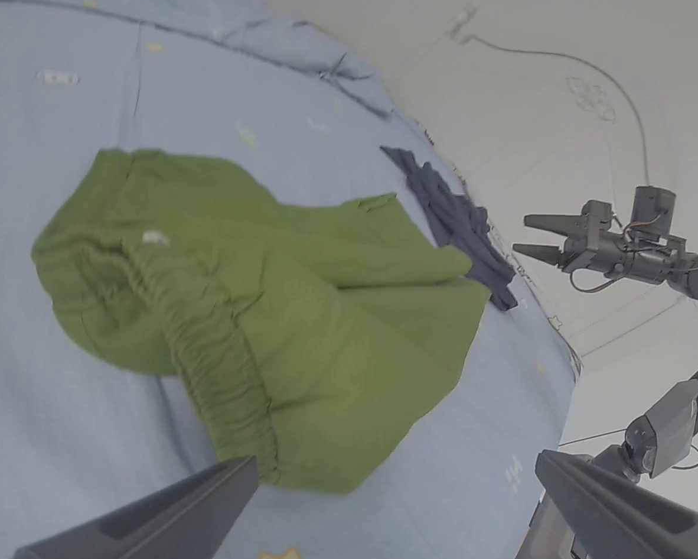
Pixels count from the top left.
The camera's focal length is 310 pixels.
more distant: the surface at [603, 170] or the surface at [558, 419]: the surface at [603, 170]
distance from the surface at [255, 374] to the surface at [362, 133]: 66.4 cm
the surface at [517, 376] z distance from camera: 44.9 cm
